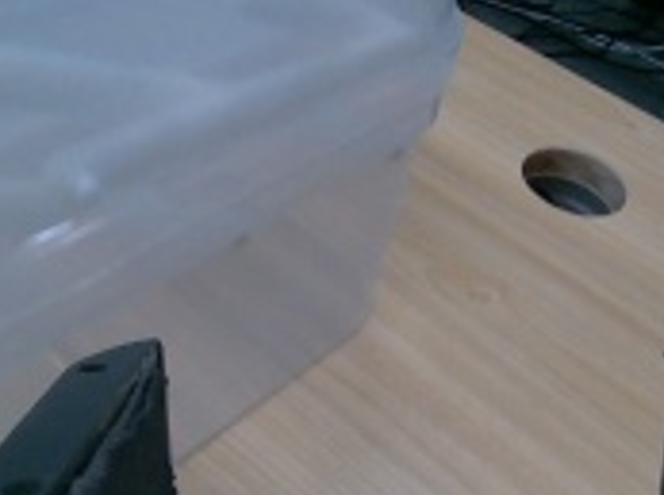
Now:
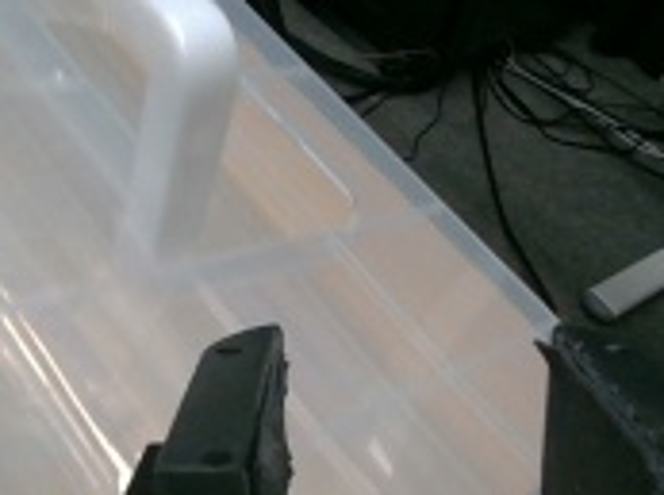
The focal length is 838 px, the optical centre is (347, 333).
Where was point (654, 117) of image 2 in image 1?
[620, 18]
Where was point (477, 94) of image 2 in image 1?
hidden
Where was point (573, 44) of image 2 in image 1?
out of view
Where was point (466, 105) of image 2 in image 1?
hidden
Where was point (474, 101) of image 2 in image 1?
hidden
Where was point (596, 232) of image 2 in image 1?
hidden
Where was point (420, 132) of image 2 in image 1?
hidden
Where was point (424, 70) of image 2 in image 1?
hidden
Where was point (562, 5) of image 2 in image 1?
out of view
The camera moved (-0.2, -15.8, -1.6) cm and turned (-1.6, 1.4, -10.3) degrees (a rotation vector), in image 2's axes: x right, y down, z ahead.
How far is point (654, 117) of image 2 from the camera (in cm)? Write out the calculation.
In image 1: (620, 18)
Lens distortion: small
Without the rotation = (620, 18) rotated by (1.6, -1.4, 10.3) degrees = (654, 46)
Shift in y = 46 - 117 = -71 px
Pixels from centre = 46 - 333 = -287 px
Depth = (focal length · move down - pixels from centre · move ahead) / shift = (838 · (-15.8) - (-287) · (-1.6)) / (-71) = (-13240.4 - 459.2) / (-71) = -13699.6 / (-71) = 193.0 cm
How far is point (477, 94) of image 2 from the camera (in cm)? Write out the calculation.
In image 1: hidden, so can't triangulate
Depth by eye ≈ 178.9 cm
